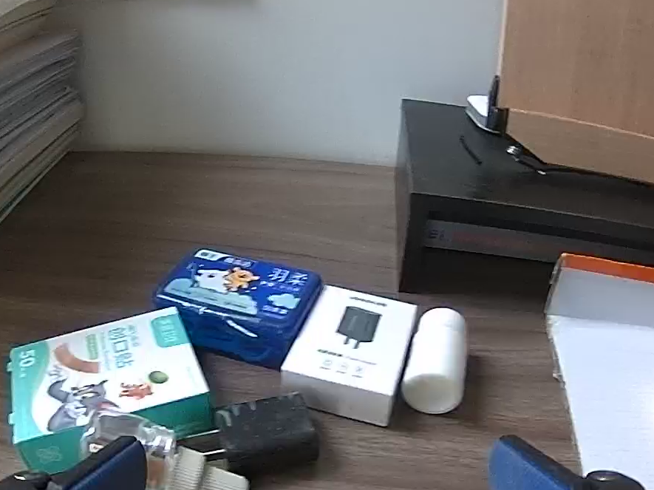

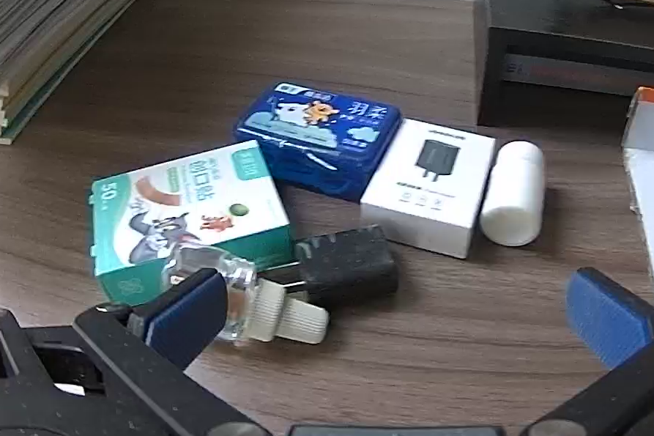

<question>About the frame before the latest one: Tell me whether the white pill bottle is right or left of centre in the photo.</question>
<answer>Right.</answer>
